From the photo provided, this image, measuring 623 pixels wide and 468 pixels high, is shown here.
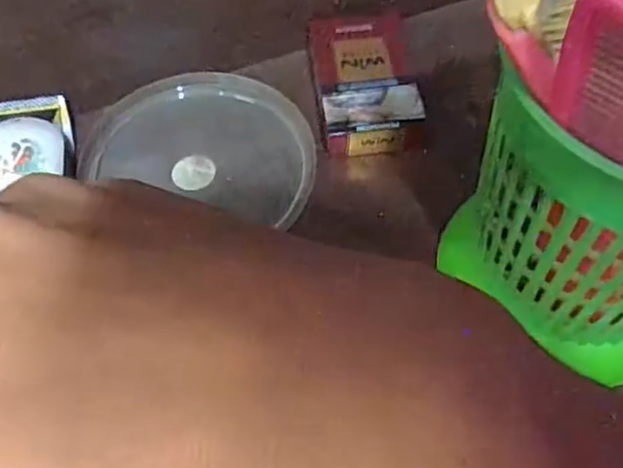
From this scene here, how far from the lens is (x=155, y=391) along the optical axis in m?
0.082

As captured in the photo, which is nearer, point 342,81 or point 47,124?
point 47,124

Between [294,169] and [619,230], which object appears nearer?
[619,230]

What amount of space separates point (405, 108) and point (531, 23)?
190 millimetres

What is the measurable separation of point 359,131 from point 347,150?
0.015 meters

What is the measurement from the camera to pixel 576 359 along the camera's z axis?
1.007ft

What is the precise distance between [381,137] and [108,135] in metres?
0.162

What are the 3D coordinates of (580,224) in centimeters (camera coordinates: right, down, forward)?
(9.2, -0.3, 22.9)

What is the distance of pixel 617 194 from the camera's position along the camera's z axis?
0.675ft

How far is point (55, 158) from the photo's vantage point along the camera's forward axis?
34.1cm

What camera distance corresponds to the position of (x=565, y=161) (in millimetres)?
211

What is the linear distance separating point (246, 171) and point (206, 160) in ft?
0.081

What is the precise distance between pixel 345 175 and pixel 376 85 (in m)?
0.056

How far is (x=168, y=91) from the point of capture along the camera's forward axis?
388mm

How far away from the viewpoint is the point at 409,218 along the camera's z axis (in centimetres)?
36.2

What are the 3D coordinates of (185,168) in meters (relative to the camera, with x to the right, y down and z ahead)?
(-0.074, -0.039, 0.383)

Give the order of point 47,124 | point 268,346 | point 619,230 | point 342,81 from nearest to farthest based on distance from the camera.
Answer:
1. point 268,346
2. point 619,230
3. point 47,124
4. point 342,81

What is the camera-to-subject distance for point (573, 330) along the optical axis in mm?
291

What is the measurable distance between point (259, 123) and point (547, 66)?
8.24 inches

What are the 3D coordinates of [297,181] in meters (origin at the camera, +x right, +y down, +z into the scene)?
(-0.008, -0.030, 0.377)

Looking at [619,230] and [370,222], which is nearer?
[619,230]

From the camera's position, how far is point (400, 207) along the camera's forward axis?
0.368 m

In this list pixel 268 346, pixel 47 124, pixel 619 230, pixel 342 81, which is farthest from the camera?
pixel 342 81
